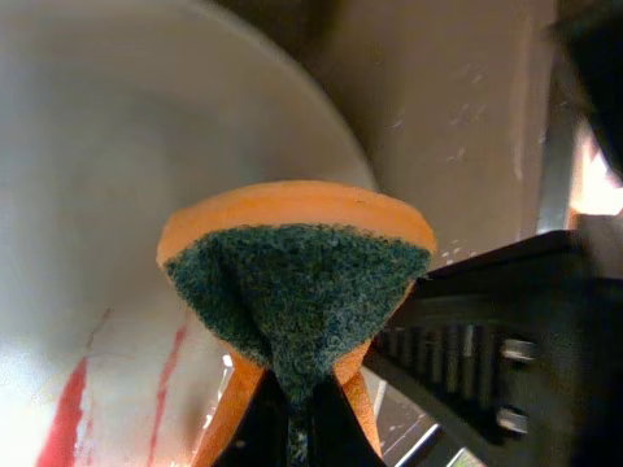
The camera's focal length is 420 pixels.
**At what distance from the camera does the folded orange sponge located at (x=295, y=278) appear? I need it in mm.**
75 millimetres

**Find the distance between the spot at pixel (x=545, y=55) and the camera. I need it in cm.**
24.9 centimetres

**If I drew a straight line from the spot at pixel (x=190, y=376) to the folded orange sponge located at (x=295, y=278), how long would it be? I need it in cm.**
6.7 centimetres

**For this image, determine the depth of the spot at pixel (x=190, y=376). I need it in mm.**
122 millimetres

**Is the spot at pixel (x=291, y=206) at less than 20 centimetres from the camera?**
yep

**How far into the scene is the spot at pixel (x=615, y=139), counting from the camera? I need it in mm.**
92 millimetres

